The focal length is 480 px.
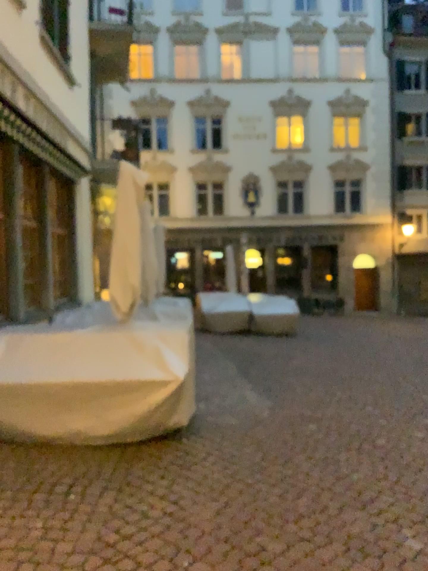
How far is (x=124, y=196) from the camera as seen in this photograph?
432cm

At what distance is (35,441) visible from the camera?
12.7 feet

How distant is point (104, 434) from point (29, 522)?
1143 millimetres

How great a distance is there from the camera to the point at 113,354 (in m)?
4.00

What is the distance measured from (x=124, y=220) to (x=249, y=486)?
244 cm

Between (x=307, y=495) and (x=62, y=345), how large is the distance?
7.42 feet

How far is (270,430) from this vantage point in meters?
4.40

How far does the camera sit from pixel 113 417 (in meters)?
3.81

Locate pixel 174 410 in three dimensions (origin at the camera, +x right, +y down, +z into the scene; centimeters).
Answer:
(-32, 108, 396)

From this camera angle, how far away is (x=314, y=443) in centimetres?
413

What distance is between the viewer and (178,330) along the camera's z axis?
168 inches

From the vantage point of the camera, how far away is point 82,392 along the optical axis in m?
3.83

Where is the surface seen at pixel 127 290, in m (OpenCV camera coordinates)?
(-0.78, 0.10, 4.39)

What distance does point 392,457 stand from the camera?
3.90 m

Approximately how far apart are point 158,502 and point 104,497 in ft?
1.12

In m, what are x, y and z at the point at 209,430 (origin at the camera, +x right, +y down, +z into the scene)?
(-0.03, 1.35, 4.32)
